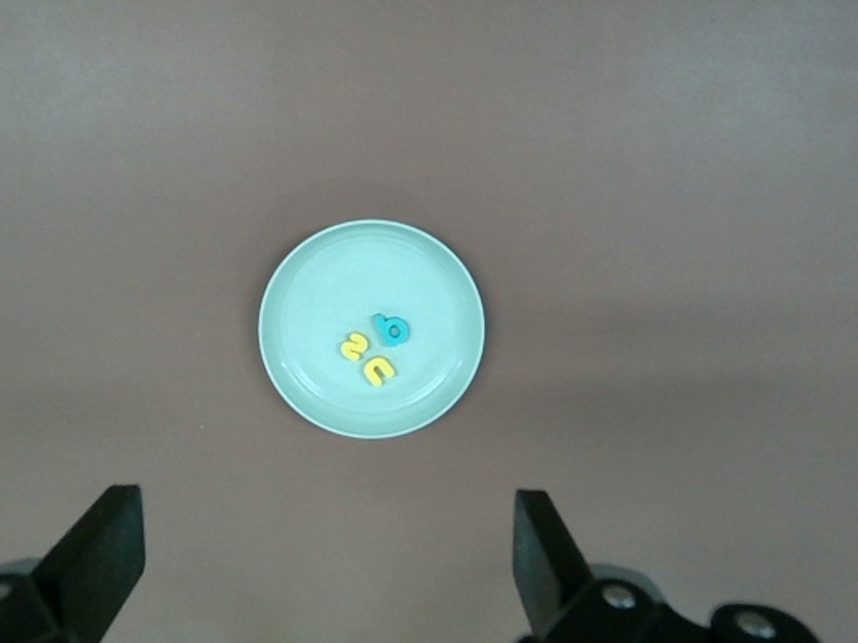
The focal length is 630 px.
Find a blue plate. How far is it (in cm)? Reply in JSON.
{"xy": [369, 312], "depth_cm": 57.3}
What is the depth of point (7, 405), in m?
0.593
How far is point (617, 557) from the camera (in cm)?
61.9
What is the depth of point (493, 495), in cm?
60.8
